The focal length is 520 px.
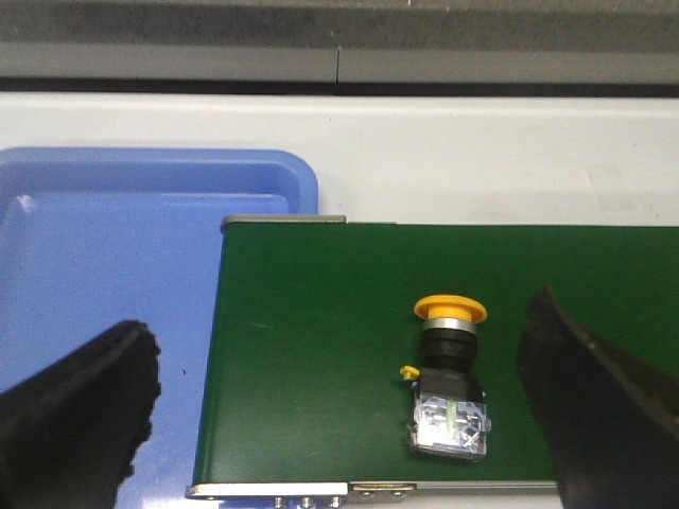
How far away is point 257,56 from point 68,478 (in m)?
0.403

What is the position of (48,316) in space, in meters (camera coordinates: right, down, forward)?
(-0.201, 0.059, 0.361)

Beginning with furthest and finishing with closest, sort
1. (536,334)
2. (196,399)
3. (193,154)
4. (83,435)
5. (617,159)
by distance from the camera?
(617,159)
(193,154)
(196,399)
(536,334)
(83,435)

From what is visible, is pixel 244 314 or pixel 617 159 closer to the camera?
pixel 244 314

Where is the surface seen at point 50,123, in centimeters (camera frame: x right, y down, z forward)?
(-24.5, -9.1, 44.4)

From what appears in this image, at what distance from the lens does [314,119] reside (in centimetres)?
46.0

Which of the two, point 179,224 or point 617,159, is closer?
point 179,224

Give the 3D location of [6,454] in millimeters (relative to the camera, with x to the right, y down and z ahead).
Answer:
(-39, 26, 61)

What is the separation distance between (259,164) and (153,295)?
0.122m

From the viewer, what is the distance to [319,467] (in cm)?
25.7

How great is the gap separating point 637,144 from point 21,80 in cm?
53.7

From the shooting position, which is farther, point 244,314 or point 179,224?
point 179,224

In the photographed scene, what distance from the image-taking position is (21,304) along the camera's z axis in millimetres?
364

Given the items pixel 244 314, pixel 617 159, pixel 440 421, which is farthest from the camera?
pixel 617 159

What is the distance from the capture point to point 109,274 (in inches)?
14.87

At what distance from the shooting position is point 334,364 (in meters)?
0.284

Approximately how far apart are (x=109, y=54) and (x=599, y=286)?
15.90 inches

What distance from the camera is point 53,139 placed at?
0.436 m

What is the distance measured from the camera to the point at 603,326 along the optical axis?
0.980 ft

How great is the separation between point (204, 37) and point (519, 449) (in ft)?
1.180

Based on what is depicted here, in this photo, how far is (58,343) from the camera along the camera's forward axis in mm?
352

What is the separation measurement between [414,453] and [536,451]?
0.062 m

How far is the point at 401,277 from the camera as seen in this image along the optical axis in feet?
1.020
